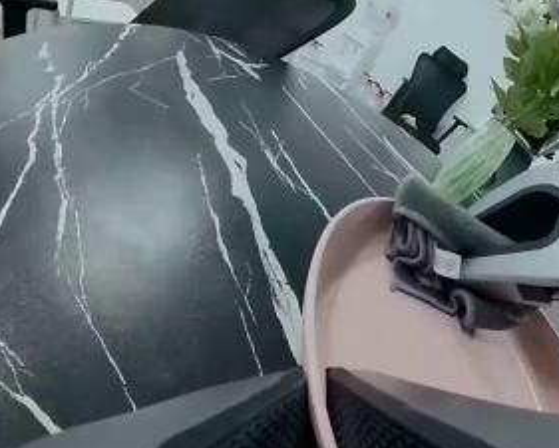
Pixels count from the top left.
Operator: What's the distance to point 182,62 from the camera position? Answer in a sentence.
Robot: Point 182,62 is at a depth of 11.6 inches.
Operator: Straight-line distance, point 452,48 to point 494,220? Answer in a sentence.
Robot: A string stretched from point 452,48 to point 494,220 would measure 111.0 inches.
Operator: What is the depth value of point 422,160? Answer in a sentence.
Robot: Seen from the camera, point 422,160 lies at a depth of 18.8 inches.
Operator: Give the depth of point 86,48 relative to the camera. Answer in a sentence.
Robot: The estimated depth of point 86,48 from the camera is 8.9 inches.
